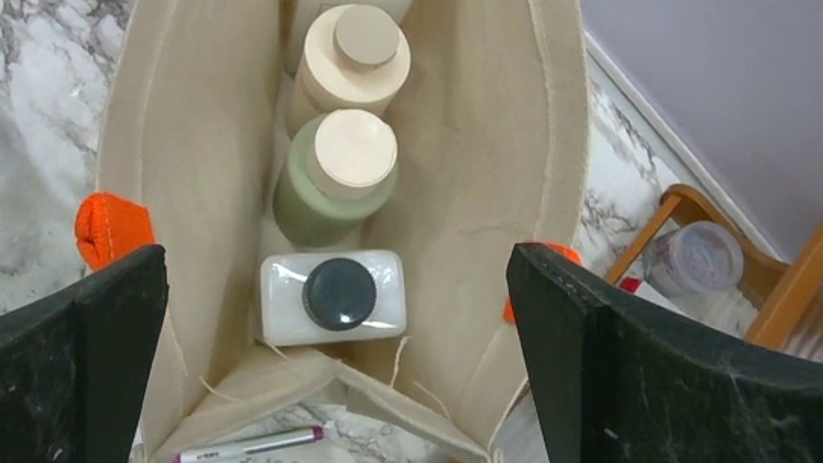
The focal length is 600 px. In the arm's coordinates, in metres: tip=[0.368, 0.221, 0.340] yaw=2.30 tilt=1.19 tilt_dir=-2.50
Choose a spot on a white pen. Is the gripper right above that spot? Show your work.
White pen: at (296, 437)
Going straight down, the gripper lands at: (273, 307)
Error right in the picture ≈ 0.035 m
Error up in the picture ≈ -0.078 m
Picture right, in the arm's axes = (cos(yaw), sin(yaw)) = (cos(2.30), sin(2.30)) = (-0.666, 0.746)
Picture up, in the arm's axes = (-sin(yaw), cos(yaw)) = (-0.746, -0.666)
Move = error right × picture right + error up × picture up = 0.035 × (-0.666, 0.746) + (-0.078) × (-0.746, -0.666) = (0.035, 0.078) m
New position = tip + move = (0.368, 0.221) + (0.035, 0.078) = (0.403, 0.299) m
Length of the move = √(0.035² + 0.078²) = 0.085 m
Lined up (within 0.02 m)? 0.085 ≥ 0.02, so no
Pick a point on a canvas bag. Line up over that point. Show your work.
Canvas bag: at (489, 114)
Going straight down, the gripper lands at: (273, 307)
Error right in the picture ≈ 0.120 m
Error up in the picture ≈ 0.112 m
Picture right, in the arm's axes = (cos(yaw), sin(yaw)) = (cos(2.30), sin(2.30)) = (-0.666, 0.746)
Picture up, in the arm's axes = (-sin(yaw), cos(yaw)) = (-0.746, -0.666)
Move = error right × picture right + error up × picture up = 0.120 × (-0.666, 0.746) + 0.112 × (-0.746, -0.666) = (-0.163, 0.015) m
New position = tip + move = (0.368, 0.221) + (-0.163, 0.015) = (0.205, 0.236) m
Length of the move = √((-0.163)² + 0.015²) = 0.164 m
Lined up before moving (within 0.02 m)? 0.164 ≥ 0.02, so no
